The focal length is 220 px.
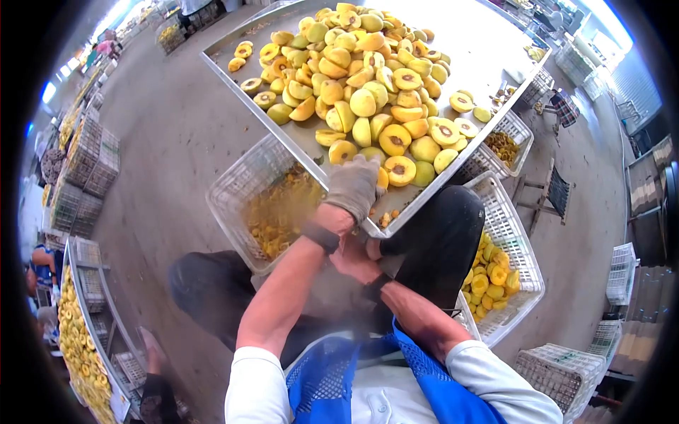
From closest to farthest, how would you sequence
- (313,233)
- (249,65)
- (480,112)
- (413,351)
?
(413,351) → (313,233) → (480,112) → (249,65)

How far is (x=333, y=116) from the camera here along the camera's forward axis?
1.511 feet

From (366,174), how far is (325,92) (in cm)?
25.1

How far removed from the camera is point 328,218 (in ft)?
1.108

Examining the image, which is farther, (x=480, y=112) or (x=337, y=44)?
(x=480, y=112)

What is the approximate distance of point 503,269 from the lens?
2.145 ft

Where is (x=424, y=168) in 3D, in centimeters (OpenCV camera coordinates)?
(17.0, -11.1, 46.3)

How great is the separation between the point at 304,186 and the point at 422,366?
0.784 metres

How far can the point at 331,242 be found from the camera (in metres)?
0.320

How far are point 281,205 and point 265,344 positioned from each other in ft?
2.146

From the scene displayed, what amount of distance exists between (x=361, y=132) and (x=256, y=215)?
1.867 ft

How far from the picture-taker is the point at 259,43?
2.139 ft

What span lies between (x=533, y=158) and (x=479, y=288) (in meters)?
0.967

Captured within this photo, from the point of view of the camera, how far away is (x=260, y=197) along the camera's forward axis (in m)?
0.844

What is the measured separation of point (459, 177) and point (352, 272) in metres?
0.769

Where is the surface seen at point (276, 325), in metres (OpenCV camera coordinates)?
(-0.105, 0.153, 0.271)

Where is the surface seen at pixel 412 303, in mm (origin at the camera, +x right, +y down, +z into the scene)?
(118, 161, 376)

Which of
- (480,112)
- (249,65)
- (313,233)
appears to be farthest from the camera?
(249,65)

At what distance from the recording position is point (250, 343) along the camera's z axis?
0.246 metres

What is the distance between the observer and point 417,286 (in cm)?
42.2

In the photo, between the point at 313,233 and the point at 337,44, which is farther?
the point at 337,44

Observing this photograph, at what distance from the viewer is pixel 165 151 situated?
38.15 inches
